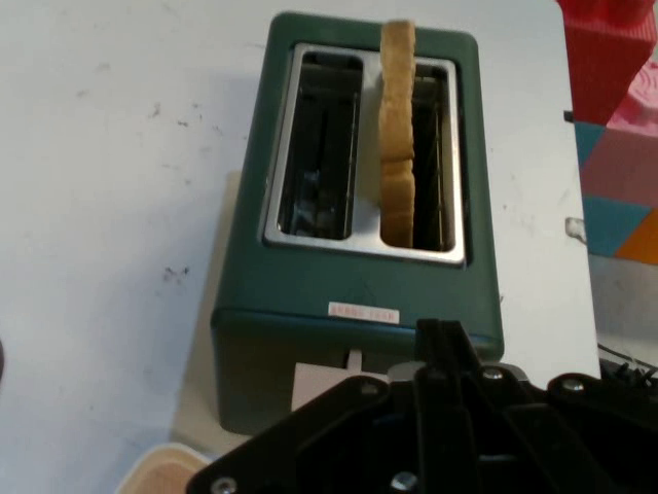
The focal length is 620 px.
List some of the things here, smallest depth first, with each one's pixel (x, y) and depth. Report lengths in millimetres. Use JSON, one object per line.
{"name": "green toaster", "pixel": [308, 275], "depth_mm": 272}
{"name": "bread slice", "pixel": [398, 38], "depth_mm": 286}
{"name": "beige bowl", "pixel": [168, 468], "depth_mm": 366}
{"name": "red box", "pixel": [609, 41], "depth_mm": 827}
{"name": "pink box", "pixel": [623, 165], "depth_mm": 996}

